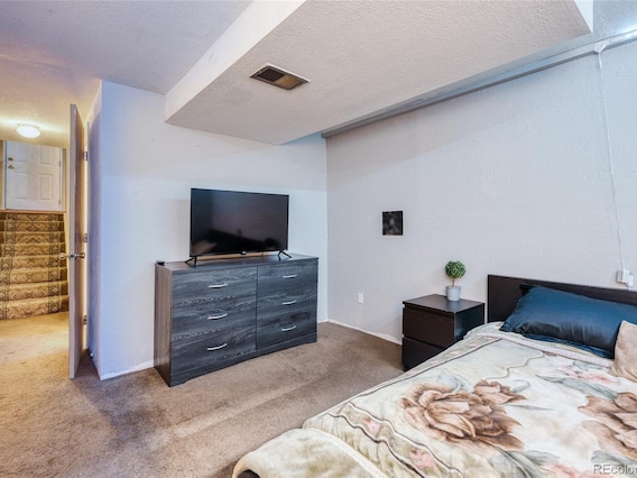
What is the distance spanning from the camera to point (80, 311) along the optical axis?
289 centimetres

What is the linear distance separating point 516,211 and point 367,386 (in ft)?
5.93

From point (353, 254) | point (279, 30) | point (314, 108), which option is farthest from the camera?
point (353, 254)

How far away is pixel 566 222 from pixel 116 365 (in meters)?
3.63

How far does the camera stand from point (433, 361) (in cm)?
171

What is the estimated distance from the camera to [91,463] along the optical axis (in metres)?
1.63

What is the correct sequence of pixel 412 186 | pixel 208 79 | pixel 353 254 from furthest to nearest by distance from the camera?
pixel 353 254 → pixel 412 186 → pixel 208 79

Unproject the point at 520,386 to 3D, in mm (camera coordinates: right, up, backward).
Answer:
(842, -615, -1394)

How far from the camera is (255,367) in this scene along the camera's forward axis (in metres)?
2.79

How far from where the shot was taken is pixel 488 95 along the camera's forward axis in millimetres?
2786

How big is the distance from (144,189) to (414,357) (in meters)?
2.69

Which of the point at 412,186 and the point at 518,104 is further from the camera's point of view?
the point at 412,186

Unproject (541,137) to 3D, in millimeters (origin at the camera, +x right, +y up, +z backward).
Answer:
(1661, 759, -2507)

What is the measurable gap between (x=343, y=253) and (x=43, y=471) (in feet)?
10.4

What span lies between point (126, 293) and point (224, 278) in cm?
84

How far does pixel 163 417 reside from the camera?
204cm

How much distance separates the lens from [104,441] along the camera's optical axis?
1803mm

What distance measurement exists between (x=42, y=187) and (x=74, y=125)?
420 cm

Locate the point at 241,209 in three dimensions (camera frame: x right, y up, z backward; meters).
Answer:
(-0.74, 0.29, -3.11)

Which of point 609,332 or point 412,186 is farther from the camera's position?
point 412,186

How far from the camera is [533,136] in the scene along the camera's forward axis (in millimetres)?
2546

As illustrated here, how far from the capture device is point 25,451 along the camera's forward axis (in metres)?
1.70

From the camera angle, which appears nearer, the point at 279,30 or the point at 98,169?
the point at 279,30
